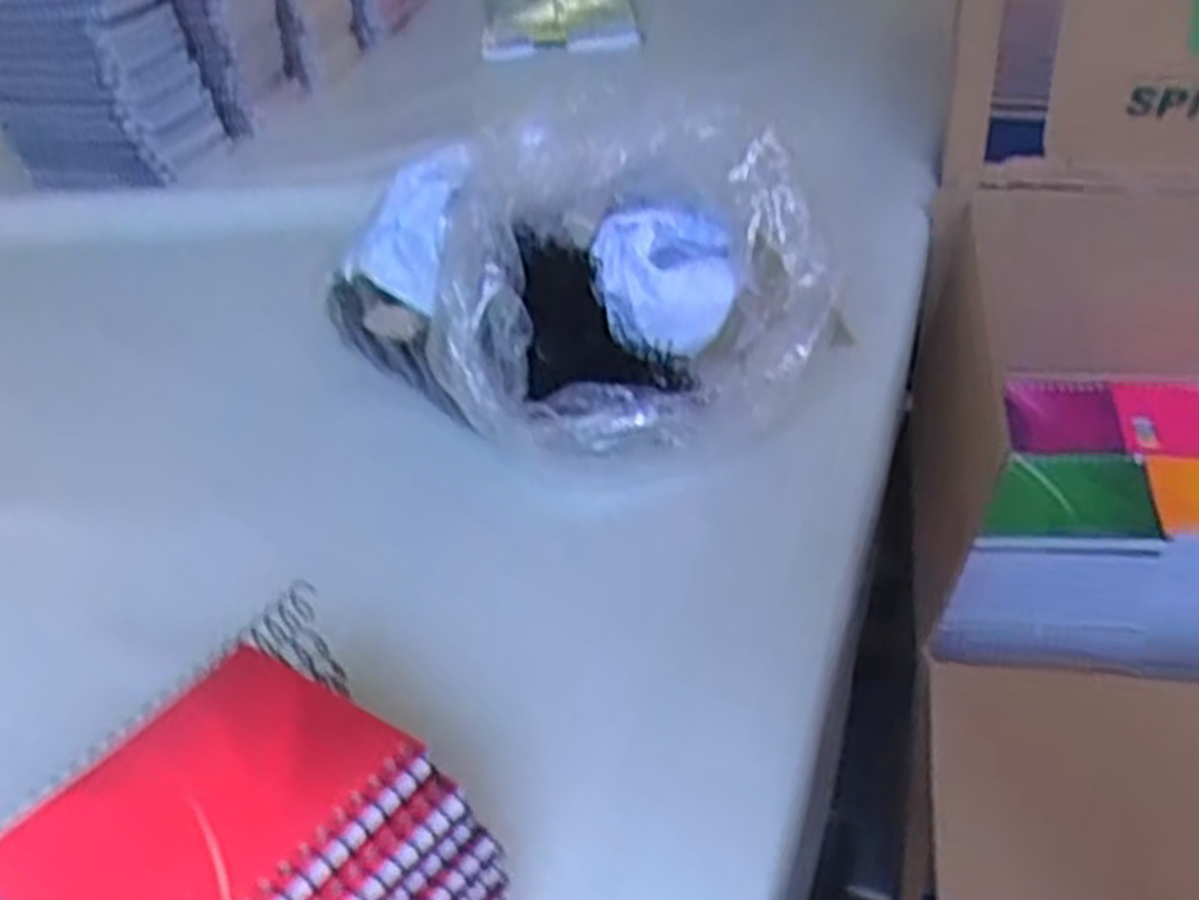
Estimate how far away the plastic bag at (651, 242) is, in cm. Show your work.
Opposite edges: (325, 299), (834, 279)
Actual size ≈ 24.7 cm
Size in pixels = sqrt((834 - 325)^2 + (299 - 279)^2) = 509 px
Focal length ≈ 1170 px
Distance = focal length * actual size / size in pixels = 1170 * 24.7 / 509 = 56.8 cm
